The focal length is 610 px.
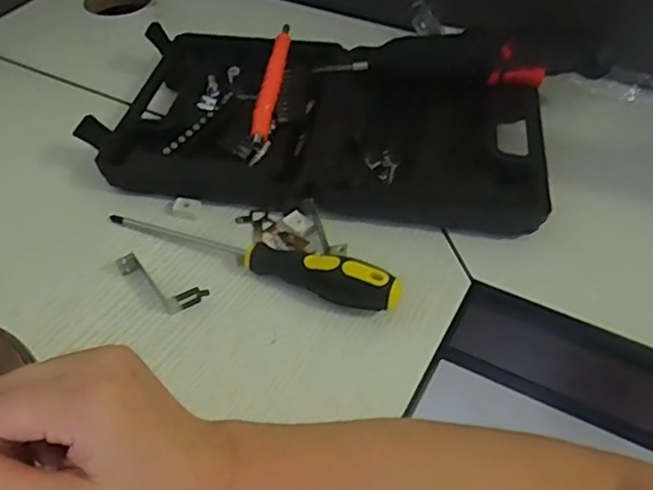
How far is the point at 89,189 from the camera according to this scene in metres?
0.475

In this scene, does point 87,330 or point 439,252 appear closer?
point 87,330

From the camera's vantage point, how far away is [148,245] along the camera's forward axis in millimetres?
437

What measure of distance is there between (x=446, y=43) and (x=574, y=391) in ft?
1.011

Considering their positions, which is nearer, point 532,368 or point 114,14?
point 532,368

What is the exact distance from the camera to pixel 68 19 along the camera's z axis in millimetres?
688

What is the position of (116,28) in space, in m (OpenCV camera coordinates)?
(-0.235, -0.242, 0.673)

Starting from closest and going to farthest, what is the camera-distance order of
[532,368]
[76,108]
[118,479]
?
[118,479]
[532,368]
[76,108]

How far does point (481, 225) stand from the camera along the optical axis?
0.448 meters

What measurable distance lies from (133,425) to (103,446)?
0.042 feet

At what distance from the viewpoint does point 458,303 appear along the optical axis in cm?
40.8

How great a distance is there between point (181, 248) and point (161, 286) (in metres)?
0.038

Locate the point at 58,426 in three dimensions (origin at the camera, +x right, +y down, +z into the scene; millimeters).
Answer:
(-98, 66, 214)

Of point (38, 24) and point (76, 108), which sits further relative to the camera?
point (38, 24)

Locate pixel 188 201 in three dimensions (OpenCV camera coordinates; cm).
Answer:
(-10.6, -3.3, 46.4)

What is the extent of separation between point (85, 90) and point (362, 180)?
304 mm

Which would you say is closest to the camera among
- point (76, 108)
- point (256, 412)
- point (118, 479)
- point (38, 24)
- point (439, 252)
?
point (118, 479)

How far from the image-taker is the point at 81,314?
391 millimetres

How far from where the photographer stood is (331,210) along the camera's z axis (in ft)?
1.464

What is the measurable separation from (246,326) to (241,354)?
2.0cm

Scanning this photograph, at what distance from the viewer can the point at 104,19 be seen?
68.9 centimetres

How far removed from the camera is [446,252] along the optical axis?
0.441m

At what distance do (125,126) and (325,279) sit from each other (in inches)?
9.02
